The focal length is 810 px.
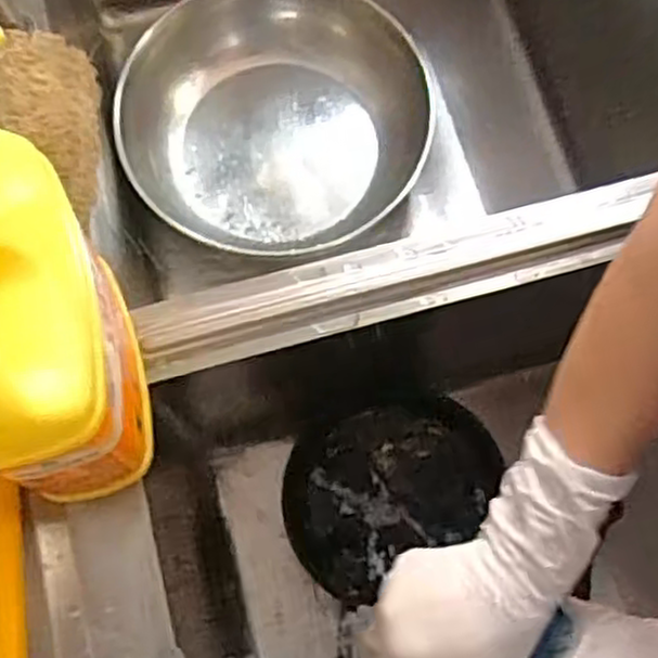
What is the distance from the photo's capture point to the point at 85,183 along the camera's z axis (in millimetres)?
542

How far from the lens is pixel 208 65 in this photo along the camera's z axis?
87.7 cm

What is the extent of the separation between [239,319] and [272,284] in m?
0.032

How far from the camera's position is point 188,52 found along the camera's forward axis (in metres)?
0.863

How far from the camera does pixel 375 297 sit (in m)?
0.532

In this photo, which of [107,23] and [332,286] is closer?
[332,286]

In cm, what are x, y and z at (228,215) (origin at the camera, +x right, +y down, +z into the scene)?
(-10.8, -12.2, 87.4)

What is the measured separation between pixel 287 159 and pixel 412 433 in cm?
34.0

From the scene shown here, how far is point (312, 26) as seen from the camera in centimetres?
87.5

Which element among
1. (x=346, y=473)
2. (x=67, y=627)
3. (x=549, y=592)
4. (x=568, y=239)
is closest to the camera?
(x=549, y=592)

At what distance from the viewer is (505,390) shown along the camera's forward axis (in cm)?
76.0

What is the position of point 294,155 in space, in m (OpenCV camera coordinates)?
(-0.038, -0.190, 0.895)

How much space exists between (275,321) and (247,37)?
465 millimetres

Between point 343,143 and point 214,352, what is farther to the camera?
point 343,143

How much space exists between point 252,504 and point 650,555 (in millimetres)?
374

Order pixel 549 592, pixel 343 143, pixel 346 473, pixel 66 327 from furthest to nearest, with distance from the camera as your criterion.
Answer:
pixel 343 143 → pixel 346 473 → pixel 549 592 → pixel 66 327

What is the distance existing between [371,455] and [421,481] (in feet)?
0.164

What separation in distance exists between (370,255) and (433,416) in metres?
0.254

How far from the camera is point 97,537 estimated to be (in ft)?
1.665

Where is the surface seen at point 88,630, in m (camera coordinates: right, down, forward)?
(-0.144, 0.181, 0.484)

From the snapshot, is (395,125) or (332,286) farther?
(395,125)

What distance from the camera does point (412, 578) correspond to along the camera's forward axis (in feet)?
1.509

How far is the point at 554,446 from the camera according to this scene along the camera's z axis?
16.54 inches
